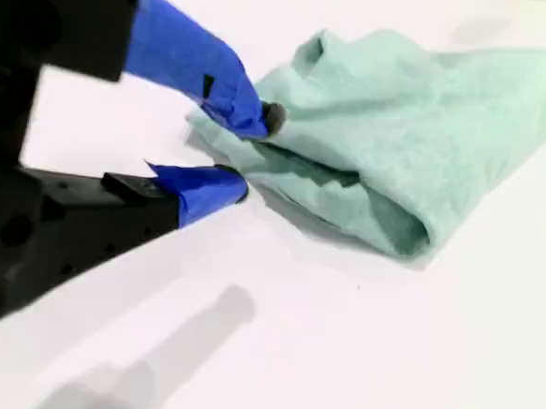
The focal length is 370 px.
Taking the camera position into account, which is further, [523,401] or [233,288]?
[233,288]

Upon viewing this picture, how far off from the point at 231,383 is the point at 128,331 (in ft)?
0.16

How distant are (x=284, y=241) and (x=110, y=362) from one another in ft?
0.26

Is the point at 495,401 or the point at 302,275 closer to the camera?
the point at 495,401

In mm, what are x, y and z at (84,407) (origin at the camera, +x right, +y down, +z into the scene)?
(-64, 70, 123)

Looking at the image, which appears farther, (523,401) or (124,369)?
(124,369)

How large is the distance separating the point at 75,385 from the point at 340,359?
95 millimetres

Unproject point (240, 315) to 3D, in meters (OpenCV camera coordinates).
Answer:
(-0.012, 0.039, 0.130)

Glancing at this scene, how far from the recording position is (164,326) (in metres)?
0.14

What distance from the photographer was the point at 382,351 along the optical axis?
0.11m

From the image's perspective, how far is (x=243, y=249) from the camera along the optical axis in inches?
5.87

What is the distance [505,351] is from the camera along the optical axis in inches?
3.99

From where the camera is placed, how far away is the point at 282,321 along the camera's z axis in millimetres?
124

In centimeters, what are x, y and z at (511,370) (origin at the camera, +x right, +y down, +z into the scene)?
(6.4, 4.4, 9.8)

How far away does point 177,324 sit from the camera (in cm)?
13.4

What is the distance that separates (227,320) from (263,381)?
2.6 centimetres

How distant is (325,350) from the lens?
4.49 inches

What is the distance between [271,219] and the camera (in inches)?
6.14

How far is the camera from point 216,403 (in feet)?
0.37

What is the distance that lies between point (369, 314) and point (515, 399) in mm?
42
